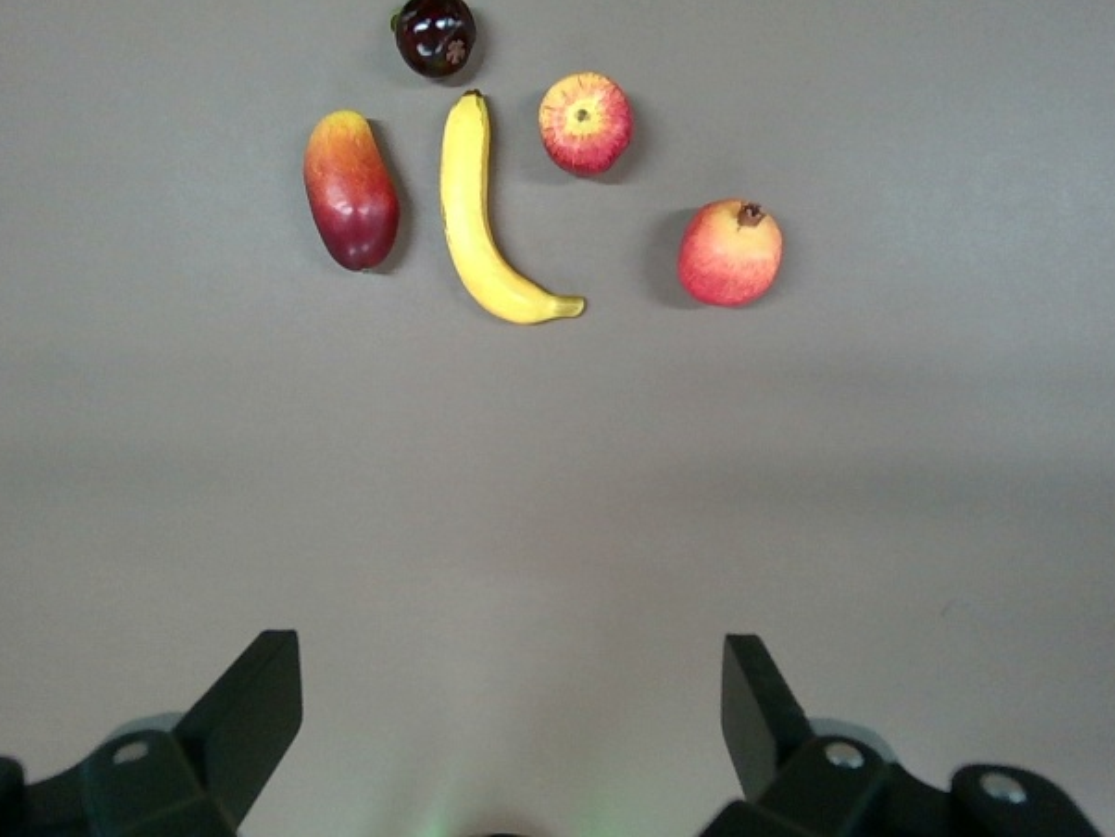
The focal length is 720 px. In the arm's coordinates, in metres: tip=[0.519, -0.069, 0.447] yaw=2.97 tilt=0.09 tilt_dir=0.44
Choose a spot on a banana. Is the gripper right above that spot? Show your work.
Banana: pixel (475, 228)
Going straight down, the gripper lands at: (584, 398)
Offset right in the picture ≈ -0.081 m
Offset up in the picture ≈ 0.140 m
Picture right, in the arm's axes = (cos(yaw), sin(yaw)) = (cos(2.97), sin(2.97)) = (-0.985, 0.171)
Picture up, in the arm's axes = (-sin(yaw), cos(yaw)) = (-0.171, -0.985)
Move = offset right * picture right + offset up * picture up = -0.081 * (-0.985, 0.171) + 0.140 * (-0.171, -0.985) = (0.056, -0.152) m
Target = tip + move = (0.519, -0.069) + (0.056, -0.152) = (0.575, -0.221) m
Distance to move = sqrt(0.056^2 + (-0.152)^2) = 0.162 m
Lined up (within 0.02 m)? 0.162 >= 0.02, so no
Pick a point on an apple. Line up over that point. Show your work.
Apple: pixel (586, 126)
Going straight down, the gripper lands at: (584, 398)
Offset right in the picture ≈ 0.008 m
Offset up in the picture ≈ 0.206 m
Picture right, in the arm's axes = (cos(yaw), sin(yaw)) = (cos(2.97), sin(2.97)) = (-0.985, 0.171)
Picture up, in the arm's axes = (-sin(yaw), cos(yaw)) = (-0.171, -0.985)
Move = offset right * picture right + offset up * picture up = 0.008 * (-0.985, 0.171) + 0.206 * (-0.171, -0.985) = (-0.043, -0.202) m
Target = tip + move = (0.519, -0.069) + (-0.043, -0.202) = (0.476, -0.271) m
Distance to move = sqrt((-0.043)^2 + (-0.202)^2) = 0.207 m
Already lined up (within 0.02 m)? 0.207 >= 0.02, so no
